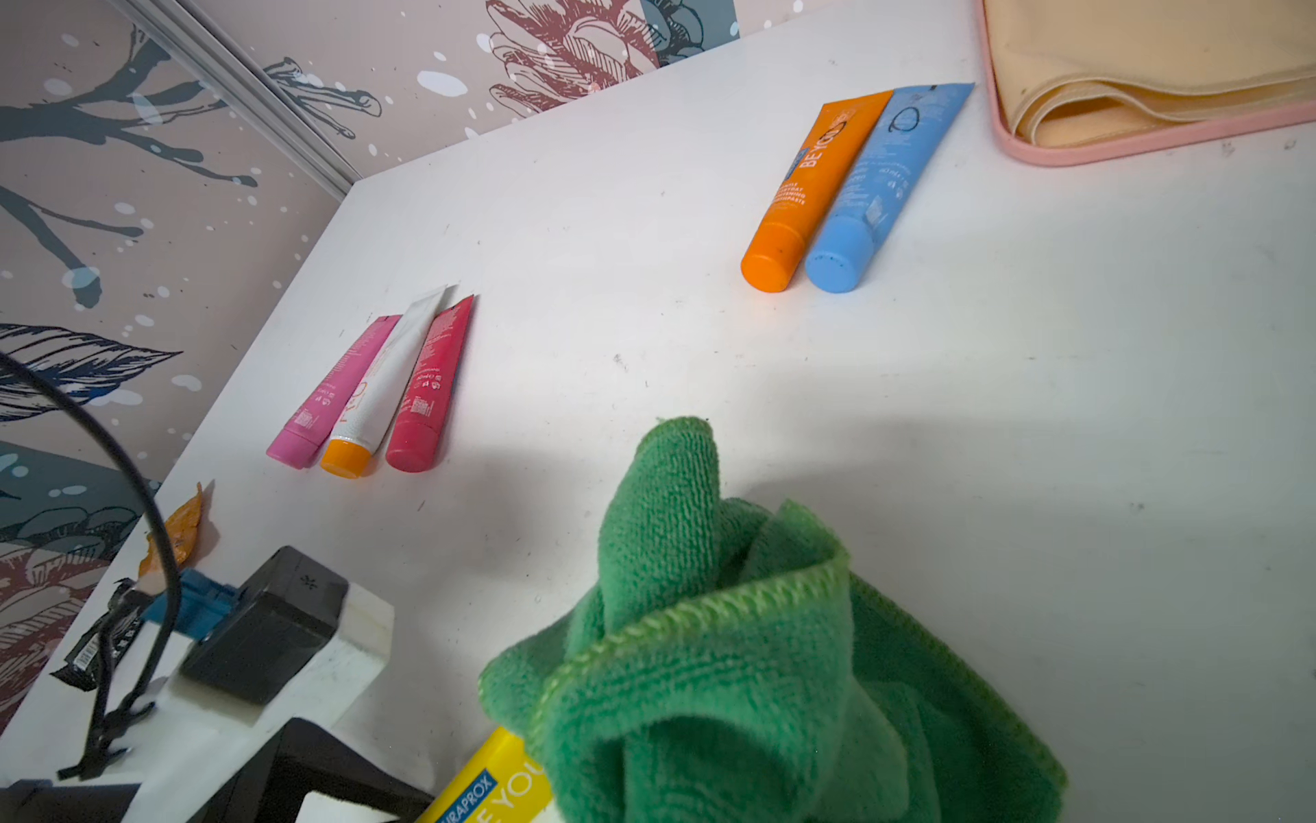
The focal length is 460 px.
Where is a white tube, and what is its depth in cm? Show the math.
Position in the image: (358, 433)
Edges: (336, 474), (436, 290)
Span in pixels = sqrt((436 - 336)**2 + (474 - 290)**2) = 209 px
Real span ~ 15.2 cm
Distance from the camera = focal length * real span / span in pixels = 460 * 15.2 / 209 = 33.5 cm
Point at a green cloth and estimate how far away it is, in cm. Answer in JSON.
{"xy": [733, 687], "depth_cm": 5.9}
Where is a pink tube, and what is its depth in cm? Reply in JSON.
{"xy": [303, 435], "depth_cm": 36.4}
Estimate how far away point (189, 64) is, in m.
0.538
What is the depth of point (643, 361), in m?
0.252
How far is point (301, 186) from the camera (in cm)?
64.6
